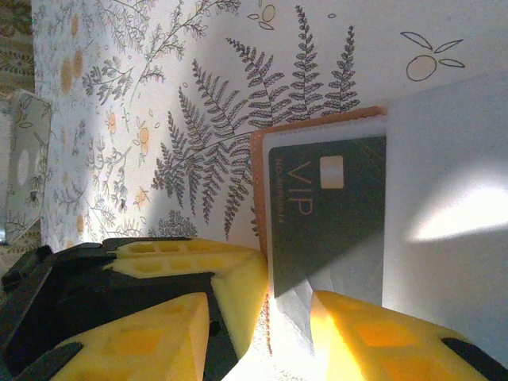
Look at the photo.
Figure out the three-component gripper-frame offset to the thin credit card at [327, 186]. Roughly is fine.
right by 2 cm; up by 3 cm; forward by 3 cm
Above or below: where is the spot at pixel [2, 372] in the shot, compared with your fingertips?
below
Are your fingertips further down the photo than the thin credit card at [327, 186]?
yes
